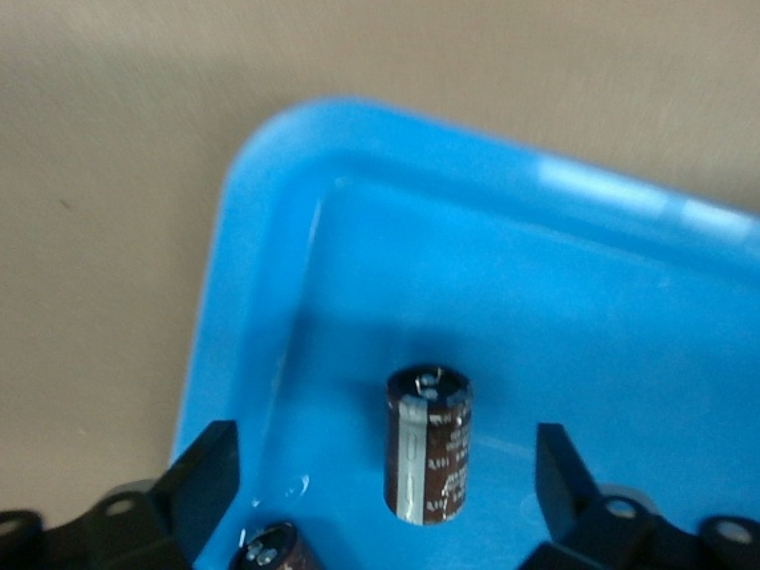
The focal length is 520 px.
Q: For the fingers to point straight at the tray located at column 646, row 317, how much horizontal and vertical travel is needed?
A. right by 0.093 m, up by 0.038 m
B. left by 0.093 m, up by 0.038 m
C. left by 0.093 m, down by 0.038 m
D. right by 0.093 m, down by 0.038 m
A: A
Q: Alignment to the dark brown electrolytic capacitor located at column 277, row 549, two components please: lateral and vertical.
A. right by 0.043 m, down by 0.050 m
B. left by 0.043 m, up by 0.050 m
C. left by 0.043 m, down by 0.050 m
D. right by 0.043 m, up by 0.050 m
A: C
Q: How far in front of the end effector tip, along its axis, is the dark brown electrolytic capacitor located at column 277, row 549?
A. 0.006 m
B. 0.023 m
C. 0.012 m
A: B
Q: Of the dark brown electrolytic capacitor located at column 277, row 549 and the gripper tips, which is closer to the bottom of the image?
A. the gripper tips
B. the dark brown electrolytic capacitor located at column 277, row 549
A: B
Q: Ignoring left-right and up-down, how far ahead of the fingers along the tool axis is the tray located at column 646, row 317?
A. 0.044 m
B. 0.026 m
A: B
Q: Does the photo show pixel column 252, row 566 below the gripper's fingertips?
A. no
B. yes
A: B
